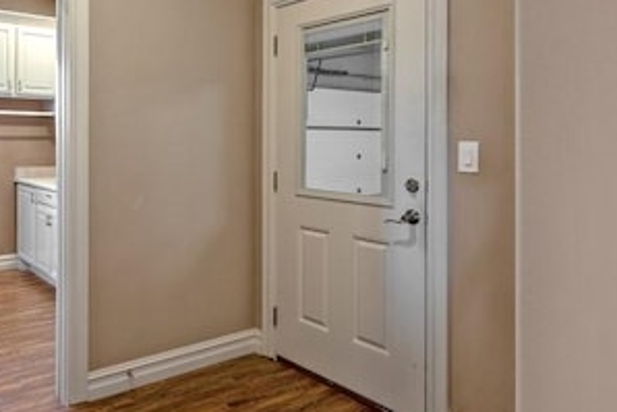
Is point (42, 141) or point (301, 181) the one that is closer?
point (301, 181)

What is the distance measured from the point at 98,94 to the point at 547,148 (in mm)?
1925

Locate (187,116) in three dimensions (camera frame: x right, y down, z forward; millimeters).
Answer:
(-672, -491, 2759)

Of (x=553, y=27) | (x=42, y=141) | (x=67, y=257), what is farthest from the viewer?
(x=42, y=141)

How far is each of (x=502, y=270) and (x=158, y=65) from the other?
1.79 metres

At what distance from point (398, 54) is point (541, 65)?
1414 millimetres

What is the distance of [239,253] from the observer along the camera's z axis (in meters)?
3.14

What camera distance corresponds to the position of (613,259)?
1.14 m

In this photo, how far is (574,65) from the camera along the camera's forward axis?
1127 millimetres

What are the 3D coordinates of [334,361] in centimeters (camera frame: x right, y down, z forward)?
(8, 78, 293)

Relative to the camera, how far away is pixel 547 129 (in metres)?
1.17

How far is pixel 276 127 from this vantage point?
9.93 feet

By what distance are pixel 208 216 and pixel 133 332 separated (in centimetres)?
74

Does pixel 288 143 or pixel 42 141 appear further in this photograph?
pixel 42 141

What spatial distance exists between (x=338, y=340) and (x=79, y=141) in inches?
65.2

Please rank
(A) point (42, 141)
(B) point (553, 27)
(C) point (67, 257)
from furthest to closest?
(A) point (42, 141) > (C) point (67, 257) > (B) point (553, 27)

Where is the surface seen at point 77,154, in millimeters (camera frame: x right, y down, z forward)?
(-1098, -239, 2279)

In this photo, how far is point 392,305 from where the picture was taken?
267cm

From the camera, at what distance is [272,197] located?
3073 mm

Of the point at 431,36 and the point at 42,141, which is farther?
the point at 42,141

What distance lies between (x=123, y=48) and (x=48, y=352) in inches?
73.5

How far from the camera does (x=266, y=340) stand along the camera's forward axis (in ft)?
10.5

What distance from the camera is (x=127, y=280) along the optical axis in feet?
8.50
